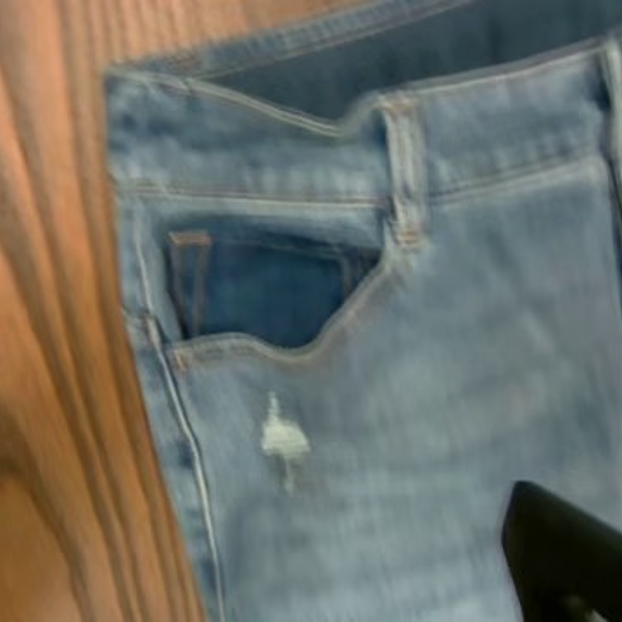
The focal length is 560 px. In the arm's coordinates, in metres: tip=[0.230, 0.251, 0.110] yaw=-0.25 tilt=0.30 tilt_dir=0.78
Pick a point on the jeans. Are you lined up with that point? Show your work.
Jeans: pixel (460, 190)
Where the gripper would land: (195, 334)
Error right in the picture ≈ 0.106 m
Error up in the picture ≈ 0.056 m
Picture right, in the arm's axes = (cos(yaw), sin(yaw)) = (cos(-0.25), sin(-0.25)) = (0.969, -0.247)
Picture up, in the arm's axes = (-sin(yaw), cos(yaw)) = (0.247, 0.969)
Move = error right × picture right + error up × picture up = 0.106 × (0.969, -0.247) + 0.056 × (0.247, 0.969) = (0.117, 0.028) m
Target = tip + move = (0.230, 0.251) + (0.117, 0.028) = (0.347, 0.279) m
Length of the move = √(0.117² + 0.028²) = 0.120 m
Lined up (within 0.02 m)? 0.120 ≥ 0.02, so no
